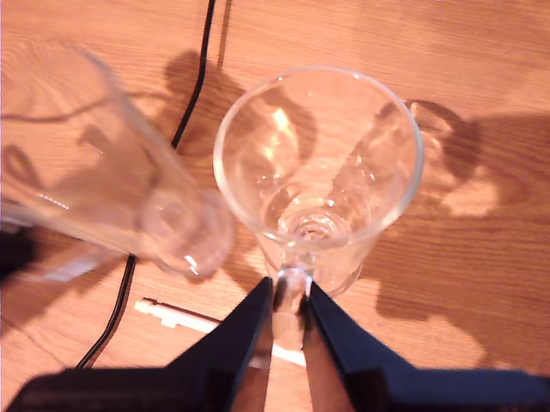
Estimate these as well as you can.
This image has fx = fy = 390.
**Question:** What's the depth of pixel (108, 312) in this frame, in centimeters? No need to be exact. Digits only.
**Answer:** 27

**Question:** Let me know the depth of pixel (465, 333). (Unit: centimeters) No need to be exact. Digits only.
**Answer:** 23

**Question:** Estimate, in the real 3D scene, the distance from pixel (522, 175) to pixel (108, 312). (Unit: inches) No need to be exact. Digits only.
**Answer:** 11

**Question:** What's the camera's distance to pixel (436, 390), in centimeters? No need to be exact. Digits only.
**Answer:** 5

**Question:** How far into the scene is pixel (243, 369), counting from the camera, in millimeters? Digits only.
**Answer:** 80

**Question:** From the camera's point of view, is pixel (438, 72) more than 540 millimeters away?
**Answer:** Nope

